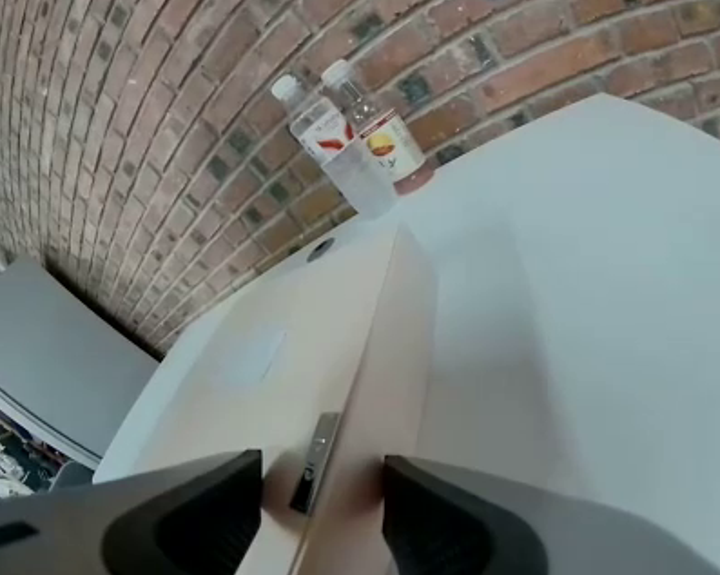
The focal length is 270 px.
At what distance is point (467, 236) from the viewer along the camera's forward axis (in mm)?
248

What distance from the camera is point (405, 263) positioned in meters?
0.151

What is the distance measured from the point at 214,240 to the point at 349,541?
0.659 meters

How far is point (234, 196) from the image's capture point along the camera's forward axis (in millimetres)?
517

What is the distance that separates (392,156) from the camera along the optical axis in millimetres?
365

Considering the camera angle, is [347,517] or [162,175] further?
[162,175]

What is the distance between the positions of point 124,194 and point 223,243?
31.0 centimetres

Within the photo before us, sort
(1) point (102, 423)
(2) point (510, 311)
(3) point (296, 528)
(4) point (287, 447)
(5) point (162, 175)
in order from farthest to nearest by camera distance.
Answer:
1. (1) point (102, 423)
2. (5) point (162, 175)
3. (2) point (510, 311)
4. (4) point (287, 447)
5. (3) point (296, 528)

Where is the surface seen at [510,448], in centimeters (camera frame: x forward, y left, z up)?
(11.0, -7.3, -7.3)

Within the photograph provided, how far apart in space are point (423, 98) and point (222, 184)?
39.7cm

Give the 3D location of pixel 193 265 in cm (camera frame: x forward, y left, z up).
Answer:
(66.7, 45.3, 6.9)

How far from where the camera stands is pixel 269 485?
8.6cm

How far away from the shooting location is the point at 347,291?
0.137 m

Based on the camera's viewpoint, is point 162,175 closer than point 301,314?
No

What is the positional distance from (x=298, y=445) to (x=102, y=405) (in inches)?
50.07

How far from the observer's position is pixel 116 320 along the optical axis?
99.8 centimetres

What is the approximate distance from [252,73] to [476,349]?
0.487 m

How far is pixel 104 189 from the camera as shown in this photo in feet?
1.735

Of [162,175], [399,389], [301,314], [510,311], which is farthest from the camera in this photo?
[162,175]

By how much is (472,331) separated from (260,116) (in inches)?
18.04

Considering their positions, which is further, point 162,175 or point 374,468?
point 162,175

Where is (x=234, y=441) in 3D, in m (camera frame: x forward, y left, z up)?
(0.107, 0.057, -0.072)

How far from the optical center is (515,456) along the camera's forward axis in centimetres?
10.6
